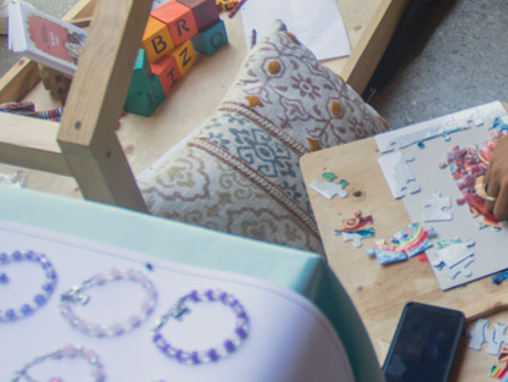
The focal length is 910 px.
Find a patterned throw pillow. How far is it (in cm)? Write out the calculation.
Position in the image: (261, 147)
Opposite edges: (189, 222), (333, 75)
Apparent size = sqrt((333 - 189)**2 + (222 - 75)**2) = 206 px
True size ~ 30.2 cm
Distance = focal length * true size / apparent size = 910 * 30.2 / 206 = 133.4 cm
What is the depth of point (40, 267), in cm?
69.2
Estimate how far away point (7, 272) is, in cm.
68.5
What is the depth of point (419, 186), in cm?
126.5
